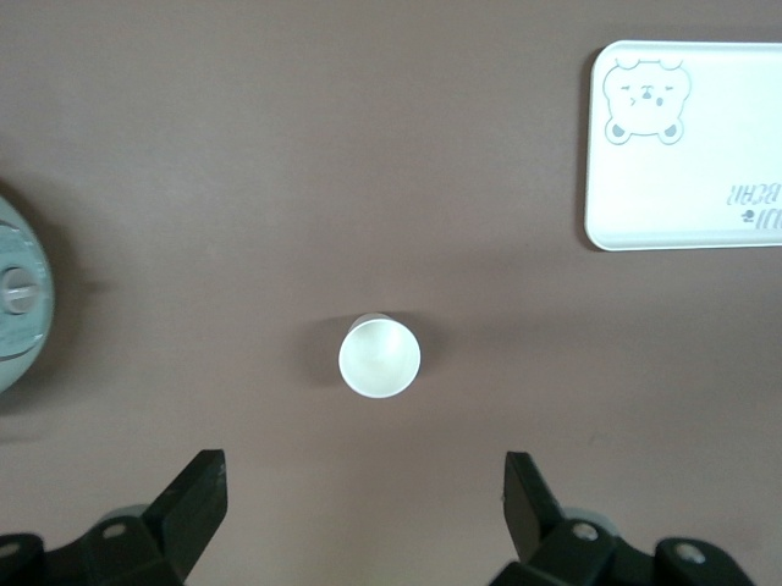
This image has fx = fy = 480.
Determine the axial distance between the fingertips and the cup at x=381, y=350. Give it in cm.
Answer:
28.3 cm.
